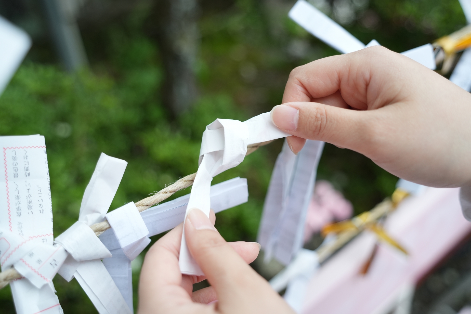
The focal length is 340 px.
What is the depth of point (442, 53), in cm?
26.9
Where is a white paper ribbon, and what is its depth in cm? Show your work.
Location: (220, 160)
Edges: (180, 269), (266, 112)
Size in the image = sqrt((266 - 180)**2 + (269 - 112)**2) = 179 px
Real size ~ 9.8 cm
Distance = focal length * real size / size in the image = 340 * 9.8 / 179 = 18.6 cm
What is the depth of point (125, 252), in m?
0.180
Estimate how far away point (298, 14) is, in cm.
24.1
